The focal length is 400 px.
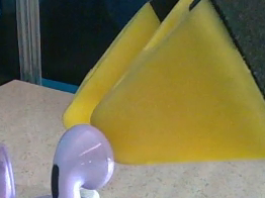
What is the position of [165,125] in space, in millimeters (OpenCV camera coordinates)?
(7, 6, 90)

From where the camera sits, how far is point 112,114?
0.310 feet

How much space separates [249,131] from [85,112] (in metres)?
0.08

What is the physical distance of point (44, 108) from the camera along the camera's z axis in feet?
2.56

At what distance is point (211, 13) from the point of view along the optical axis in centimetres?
8.1

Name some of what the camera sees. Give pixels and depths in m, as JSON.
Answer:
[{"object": "glossy lavender earbud", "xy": [82, 173], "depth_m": 0.083}]

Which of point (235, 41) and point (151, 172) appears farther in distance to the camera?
point (151, 172)

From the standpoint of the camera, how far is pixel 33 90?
86.2 cm

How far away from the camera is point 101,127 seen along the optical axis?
0.318ft

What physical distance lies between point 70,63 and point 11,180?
83.0 cm

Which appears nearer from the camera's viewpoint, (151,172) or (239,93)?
(239,93)

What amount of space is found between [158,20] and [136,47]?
0.01m

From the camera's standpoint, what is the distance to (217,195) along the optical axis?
55.3 centimetres

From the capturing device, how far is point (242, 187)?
57.6 centimetres

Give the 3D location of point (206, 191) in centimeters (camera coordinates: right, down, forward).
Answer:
(10.1, 12.8, 56.1)

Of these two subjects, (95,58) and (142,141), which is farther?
(95,58)

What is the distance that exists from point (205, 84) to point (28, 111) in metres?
0.71

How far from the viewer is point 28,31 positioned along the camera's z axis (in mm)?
900
